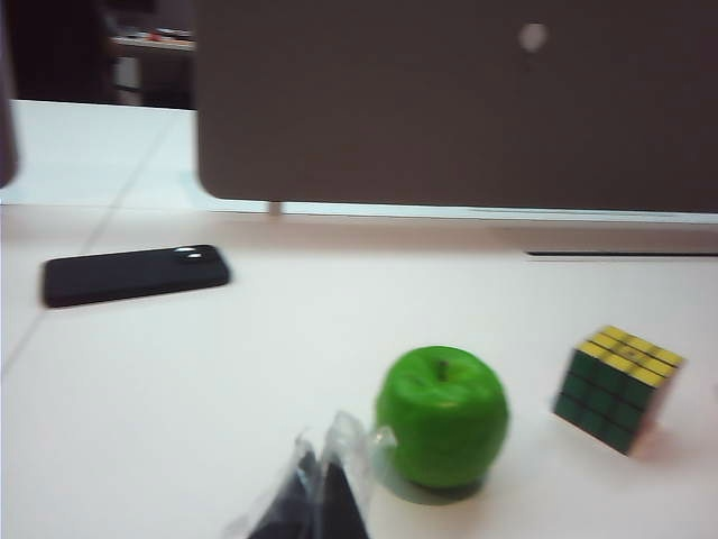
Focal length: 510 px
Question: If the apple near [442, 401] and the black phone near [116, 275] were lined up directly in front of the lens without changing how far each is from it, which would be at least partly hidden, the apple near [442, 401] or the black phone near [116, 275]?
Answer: the black phone

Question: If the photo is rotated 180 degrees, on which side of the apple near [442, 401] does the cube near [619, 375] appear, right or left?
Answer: left

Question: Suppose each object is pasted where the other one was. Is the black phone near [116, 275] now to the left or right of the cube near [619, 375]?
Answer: right

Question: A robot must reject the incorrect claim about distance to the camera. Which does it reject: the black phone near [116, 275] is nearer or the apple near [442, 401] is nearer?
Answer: the black phone is nearer

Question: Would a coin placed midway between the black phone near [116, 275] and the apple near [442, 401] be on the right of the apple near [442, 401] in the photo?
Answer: no

